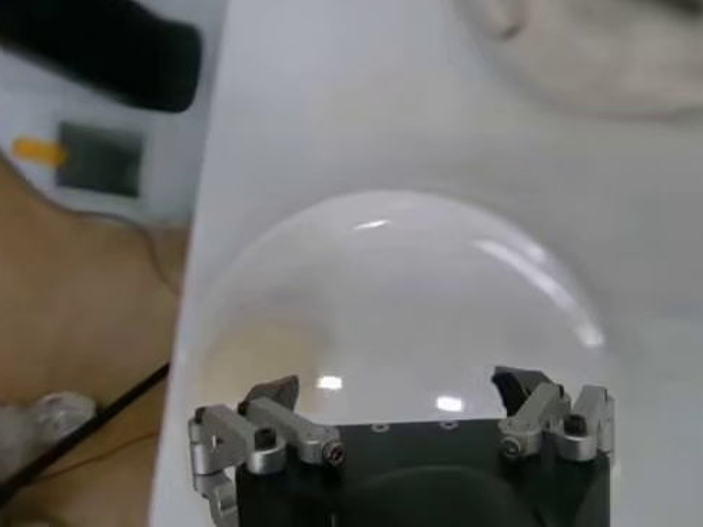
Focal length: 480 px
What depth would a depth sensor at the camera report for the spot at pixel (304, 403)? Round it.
Roughly 14 inches
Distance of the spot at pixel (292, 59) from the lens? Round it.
Roughly 15 inches
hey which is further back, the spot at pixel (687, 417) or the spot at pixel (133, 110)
The spot at pixel (133, 110)
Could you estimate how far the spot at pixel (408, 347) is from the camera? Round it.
Roughly 14 inches
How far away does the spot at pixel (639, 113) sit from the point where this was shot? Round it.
Roughly 14 inches
